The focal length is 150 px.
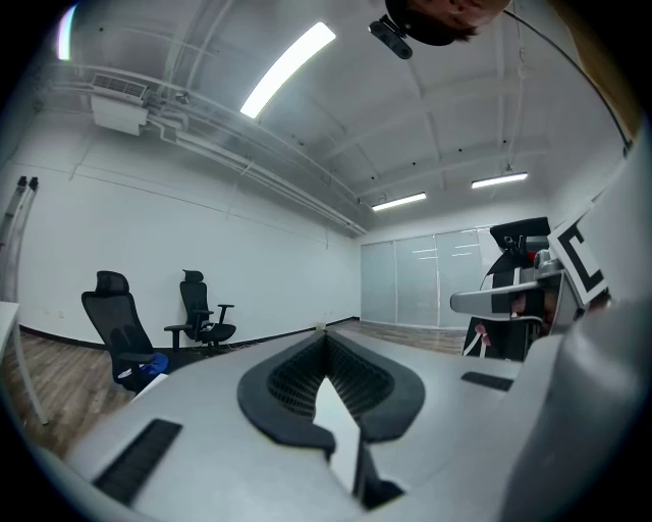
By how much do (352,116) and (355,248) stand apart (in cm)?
363.7

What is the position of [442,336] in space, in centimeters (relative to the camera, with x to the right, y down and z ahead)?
(248.7, 166.5, 258.7)

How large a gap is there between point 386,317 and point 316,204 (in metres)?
3.525

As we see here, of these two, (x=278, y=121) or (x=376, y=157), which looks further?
(x=376, y=157)

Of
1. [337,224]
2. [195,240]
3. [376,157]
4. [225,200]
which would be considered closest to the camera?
[195,240]

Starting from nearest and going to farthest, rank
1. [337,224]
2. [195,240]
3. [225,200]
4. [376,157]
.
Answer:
[195,240] < [225,200] < [376,157] < [337,224]

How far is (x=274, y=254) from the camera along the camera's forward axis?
9.110ft

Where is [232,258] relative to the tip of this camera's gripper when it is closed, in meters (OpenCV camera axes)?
(-1.437, -0.053, 2.070)

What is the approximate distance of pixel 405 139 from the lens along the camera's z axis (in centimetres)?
236.8

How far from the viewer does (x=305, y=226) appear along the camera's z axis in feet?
11.276

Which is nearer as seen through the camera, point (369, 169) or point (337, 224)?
point (369, 169)

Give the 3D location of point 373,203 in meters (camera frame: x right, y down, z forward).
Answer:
(1.518, -1.736, 4.579)

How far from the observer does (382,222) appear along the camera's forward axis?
457.4 cm

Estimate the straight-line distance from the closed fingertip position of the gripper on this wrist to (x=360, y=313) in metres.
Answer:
4.933

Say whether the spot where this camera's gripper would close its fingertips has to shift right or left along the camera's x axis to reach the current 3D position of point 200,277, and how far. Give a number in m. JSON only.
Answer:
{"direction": "left", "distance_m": 1.671}

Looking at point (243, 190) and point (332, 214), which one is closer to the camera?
point (243, 190)

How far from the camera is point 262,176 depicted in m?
2.207

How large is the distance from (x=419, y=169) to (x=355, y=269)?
3313 millimetres

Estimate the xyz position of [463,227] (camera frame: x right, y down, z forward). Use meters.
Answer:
(3.454, -0.768, 3.064)

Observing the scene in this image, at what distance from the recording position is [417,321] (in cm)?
347.6

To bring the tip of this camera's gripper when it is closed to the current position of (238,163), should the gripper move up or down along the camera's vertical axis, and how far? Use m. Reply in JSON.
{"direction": "up", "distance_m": 1.451}

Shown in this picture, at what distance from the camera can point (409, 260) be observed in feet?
12.723

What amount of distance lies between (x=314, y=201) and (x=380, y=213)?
2.588 metres

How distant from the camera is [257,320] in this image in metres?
2.382

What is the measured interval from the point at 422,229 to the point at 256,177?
409.7 centimetres

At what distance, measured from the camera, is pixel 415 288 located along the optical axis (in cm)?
365.5

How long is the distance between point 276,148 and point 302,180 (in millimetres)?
931
